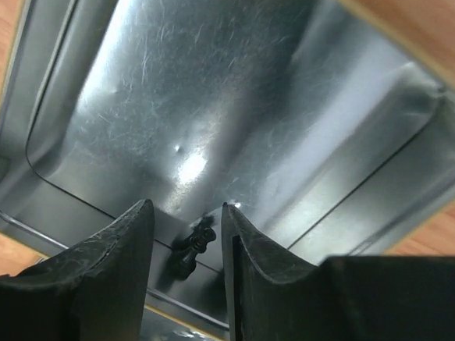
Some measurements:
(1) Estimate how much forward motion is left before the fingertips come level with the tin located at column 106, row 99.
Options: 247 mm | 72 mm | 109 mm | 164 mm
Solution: 72 mm
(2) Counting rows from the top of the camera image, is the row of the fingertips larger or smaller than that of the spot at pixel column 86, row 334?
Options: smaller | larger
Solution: smaller
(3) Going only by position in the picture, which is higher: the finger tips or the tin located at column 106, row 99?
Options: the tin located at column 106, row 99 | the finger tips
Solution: the tin located at column 106, row 99
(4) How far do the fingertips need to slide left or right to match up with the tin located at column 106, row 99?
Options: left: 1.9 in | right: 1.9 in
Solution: left: 1.9 in
